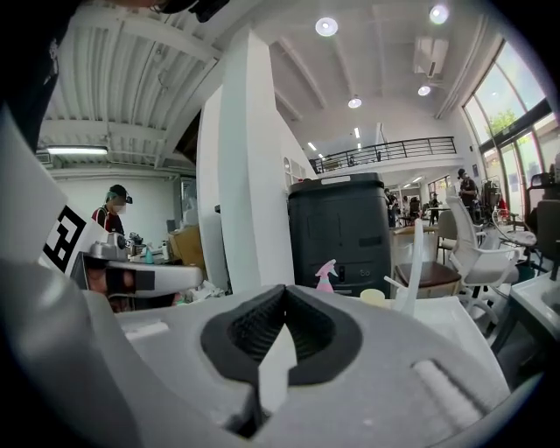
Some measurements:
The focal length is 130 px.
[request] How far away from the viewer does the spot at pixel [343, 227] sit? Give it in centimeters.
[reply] That's 61.5 cm.
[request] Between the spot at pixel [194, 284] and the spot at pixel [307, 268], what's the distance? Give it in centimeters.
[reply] 65.6 cm
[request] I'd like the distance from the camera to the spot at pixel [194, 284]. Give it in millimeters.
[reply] It's 113 mm away.
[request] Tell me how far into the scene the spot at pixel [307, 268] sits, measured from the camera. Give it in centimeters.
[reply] Somewhere near 69.6 cm.
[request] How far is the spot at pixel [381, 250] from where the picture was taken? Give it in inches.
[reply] Somewhere near 22.1 in.
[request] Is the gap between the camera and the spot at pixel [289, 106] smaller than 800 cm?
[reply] yes
